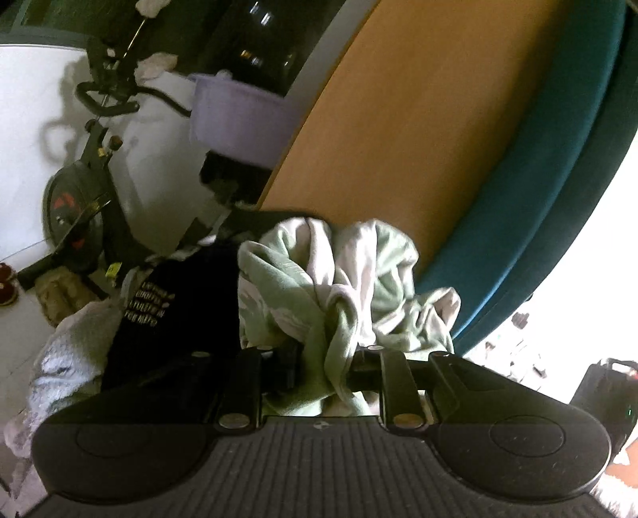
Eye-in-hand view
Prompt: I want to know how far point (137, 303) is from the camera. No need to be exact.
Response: Approx. 10 inches

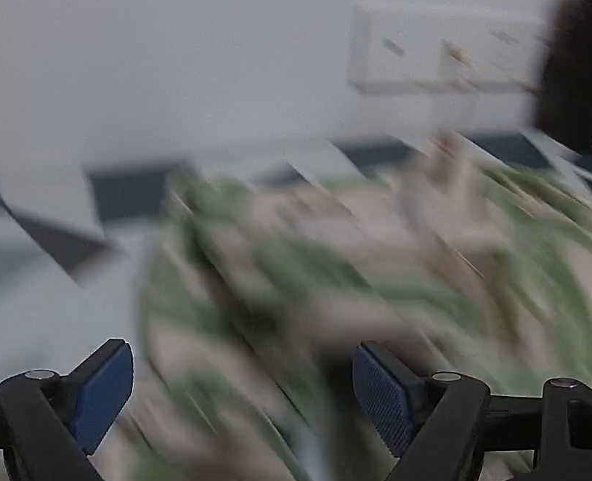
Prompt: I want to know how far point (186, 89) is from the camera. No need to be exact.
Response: Approx. 20 inches

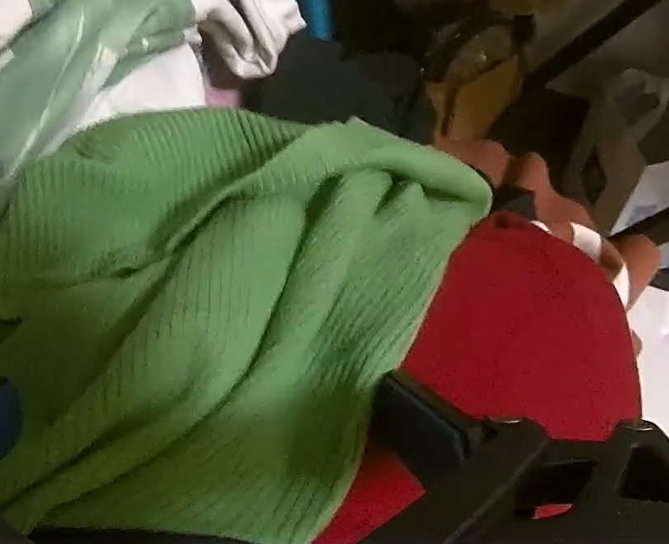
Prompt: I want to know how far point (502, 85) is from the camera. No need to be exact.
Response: Approx. 30 inches

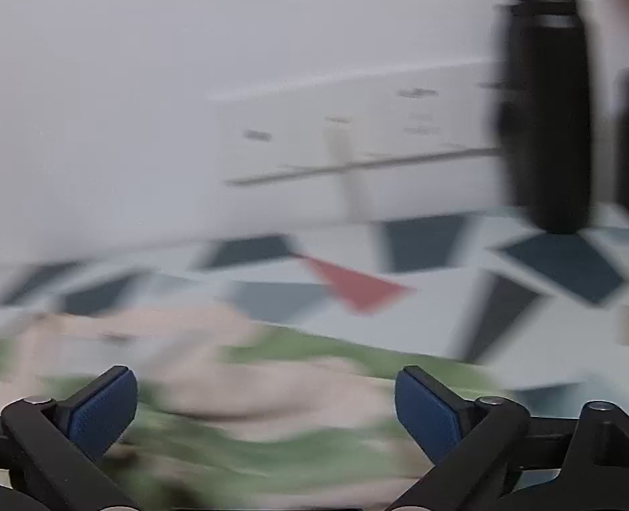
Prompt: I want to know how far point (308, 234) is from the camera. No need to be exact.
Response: Approx. 22 inches

